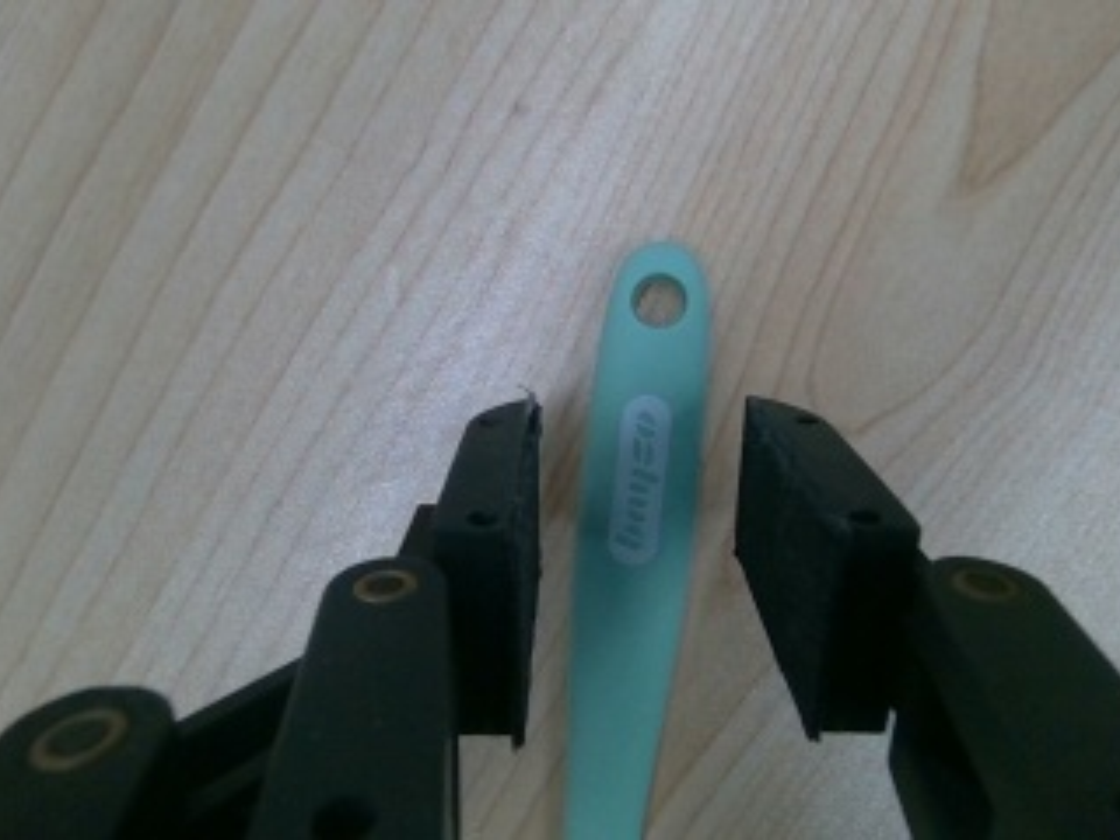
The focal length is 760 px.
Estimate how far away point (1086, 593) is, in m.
0.12
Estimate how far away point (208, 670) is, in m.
0.12
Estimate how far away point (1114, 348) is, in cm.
11.4
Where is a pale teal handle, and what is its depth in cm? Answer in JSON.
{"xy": [638, 505], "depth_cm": 11.5}
